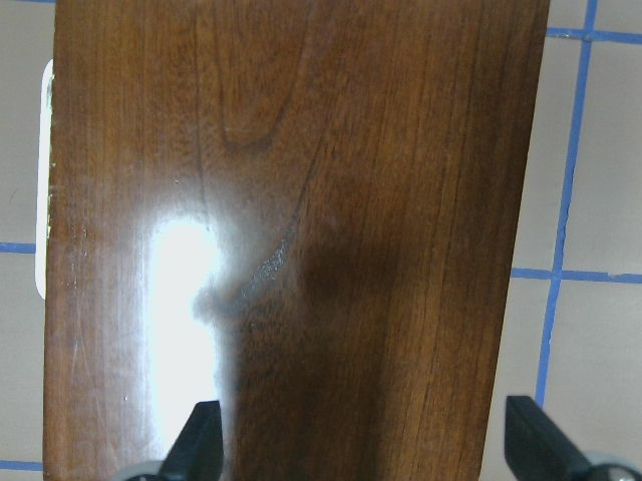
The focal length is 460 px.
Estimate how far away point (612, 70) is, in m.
0.467
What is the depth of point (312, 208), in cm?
25.3
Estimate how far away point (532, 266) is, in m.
0.489
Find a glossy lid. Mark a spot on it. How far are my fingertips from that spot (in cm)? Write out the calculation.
Where the fingertips would meet: at (359, 408), depth ≈ 16.0 cm
Glossy lid: at (302, 230), depth ≈ 25.5 cm
Forward = object depth - fingertip depth = 25.5 - 16.0 = 9.5 cm
Right of the fingertips ≈ -2.4 cm
Down from the fingertips ≈ -6.3 cm
Total distance = √(forward² + right² + down²) = √(9.5² + (-2.4)² + (-6.3)²) = 11.6 cm
